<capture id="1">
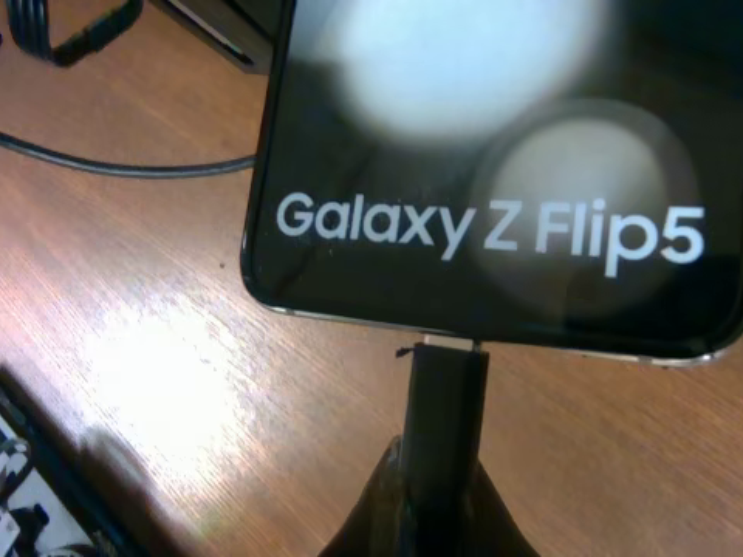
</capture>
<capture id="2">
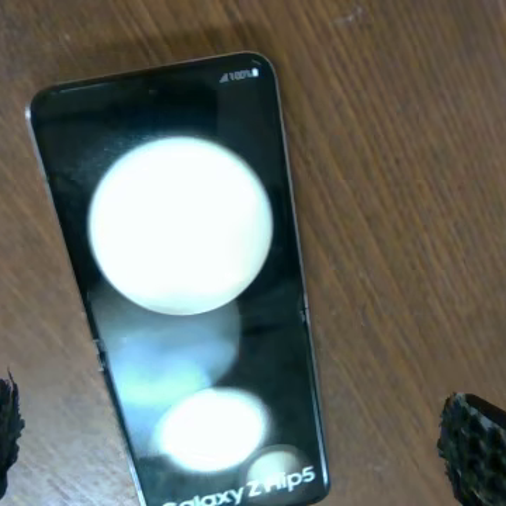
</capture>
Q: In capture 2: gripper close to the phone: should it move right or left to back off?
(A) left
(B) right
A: B
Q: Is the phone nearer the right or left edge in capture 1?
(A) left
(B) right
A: B
